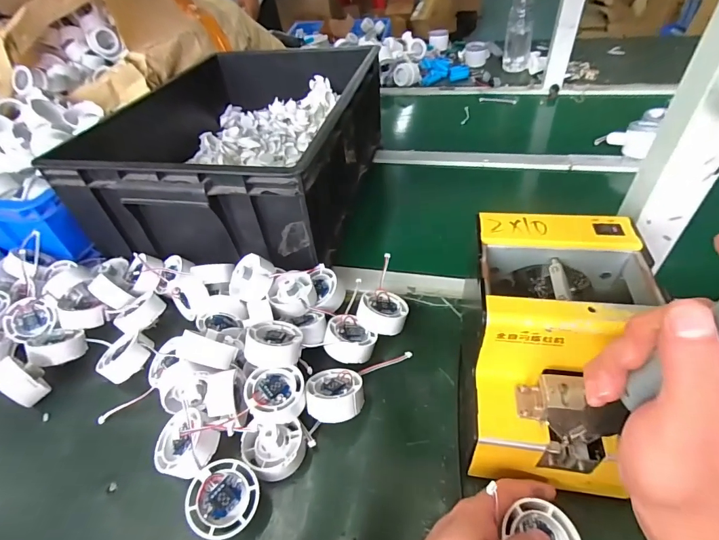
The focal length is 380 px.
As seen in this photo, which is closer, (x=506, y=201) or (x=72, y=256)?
(x=72, y=256)

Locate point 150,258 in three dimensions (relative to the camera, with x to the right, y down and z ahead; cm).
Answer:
(-27.5, -1.6, 50.6)

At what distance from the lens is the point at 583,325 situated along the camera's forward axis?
257 millimetres

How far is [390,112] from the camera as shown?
118.5cm

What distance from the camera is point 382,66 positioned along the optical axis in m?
1.001

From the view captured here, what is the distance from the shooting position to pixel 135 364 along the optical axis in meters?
0.413

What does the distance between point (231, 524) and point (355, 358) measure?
17.3cm

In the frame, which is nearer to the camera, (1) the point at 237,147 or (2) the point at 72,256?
(2) the point at 72,256

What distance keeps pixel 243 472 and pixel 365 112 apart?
57.4cm

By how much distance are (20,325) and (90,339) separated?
8.2 centimetres

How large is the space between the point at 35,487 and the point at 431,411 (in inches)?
14.71

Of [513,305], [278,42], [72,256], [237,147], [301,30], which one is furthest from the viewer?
[301,30]

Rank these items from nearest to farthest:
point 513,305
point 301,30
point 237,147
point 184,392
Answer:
point 513,305 < point 184,392 < point 237,147 < point 301,30

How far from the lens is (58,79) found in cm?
70.4

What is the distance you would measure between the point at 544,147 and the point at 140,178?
3.015ft

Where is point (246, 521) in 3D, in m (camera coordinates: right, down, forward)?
(-0.089, 0.197, 0.302)

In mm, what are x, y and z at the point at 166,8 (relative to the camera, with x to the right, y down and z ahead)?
(-370, -501, 737)

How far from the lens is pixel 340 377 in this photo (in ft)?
1.242

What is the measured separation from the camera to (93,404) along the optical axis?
432 mm

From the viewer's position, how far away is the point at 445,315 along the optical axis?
1.477 ft

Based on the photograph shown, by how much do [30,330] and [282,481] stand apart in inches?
14.15

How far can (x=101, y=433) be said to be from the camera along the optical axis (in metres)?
0.379

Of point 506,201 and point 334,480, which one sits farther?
point 506,201
